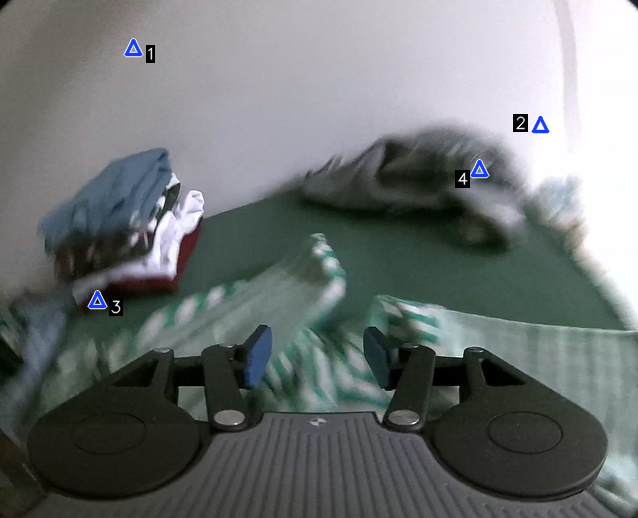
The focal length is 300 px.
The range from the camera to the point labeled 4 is 0.326 m.
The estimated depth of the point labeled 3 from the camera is 0.411 m.
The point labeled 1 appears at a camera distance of 0.349 m.
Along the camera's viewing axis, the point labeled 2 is 0.448 m out.
